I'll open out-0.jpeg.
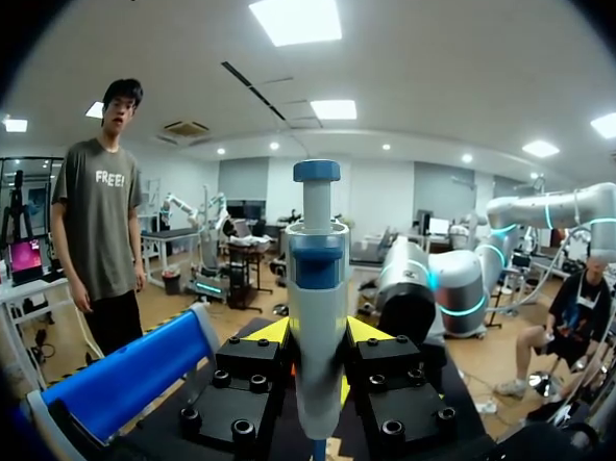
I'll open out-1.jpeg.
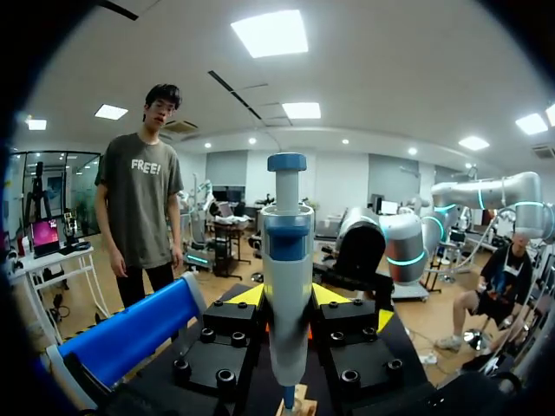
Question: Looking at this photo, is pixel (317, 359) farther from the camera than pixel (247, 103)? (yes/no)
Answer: No.

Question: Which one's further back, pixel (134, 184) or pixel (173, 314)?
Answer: pixel (134, 184)

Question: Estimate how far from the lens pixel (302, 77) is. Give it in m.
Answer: 1.79

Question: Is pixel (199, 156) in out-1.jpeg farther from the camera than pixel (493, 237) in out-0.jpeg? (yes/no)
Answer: Yes.

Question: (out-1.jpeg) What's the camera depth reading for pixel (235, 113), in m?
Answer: 2.94

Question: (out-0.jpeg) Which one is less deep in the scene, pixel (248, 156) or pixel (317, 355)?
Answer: pixel (317, 355)

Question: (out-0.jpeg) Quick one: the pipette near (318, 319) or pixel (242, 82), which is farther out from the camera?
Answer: pixel (242, 82)

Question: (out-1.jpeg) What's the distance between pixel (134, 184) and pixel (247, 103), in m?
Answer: 2.63

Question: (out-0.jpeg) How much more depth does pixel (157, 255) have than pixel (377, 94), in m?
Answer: 1.82

